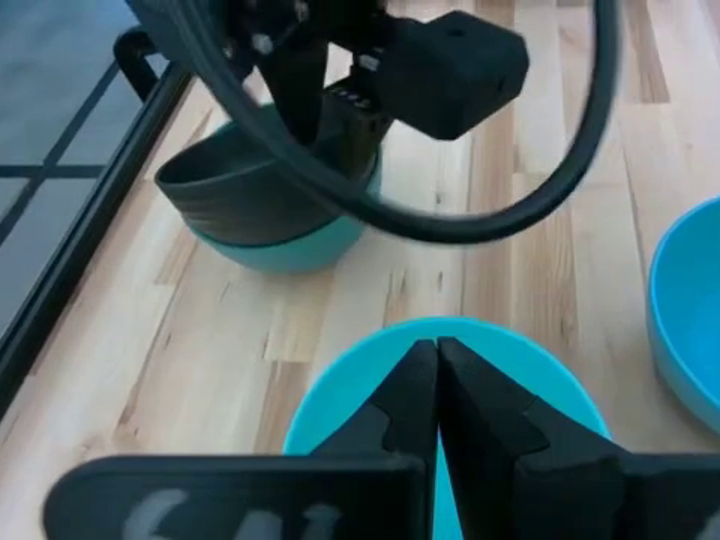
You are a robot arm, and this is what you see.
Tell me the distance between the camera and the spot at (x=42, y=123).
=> 224.8 centimeters
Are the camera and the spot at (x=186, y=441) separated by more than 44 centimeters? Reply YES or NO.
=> NO
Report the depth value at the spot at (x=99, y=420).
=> 34.8 centimeters
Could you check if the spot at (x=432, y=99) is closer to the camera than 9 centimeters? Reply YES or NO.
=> NO
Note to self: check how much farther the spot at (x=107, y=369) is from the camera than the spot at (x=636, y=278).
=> 4.9 centimeters
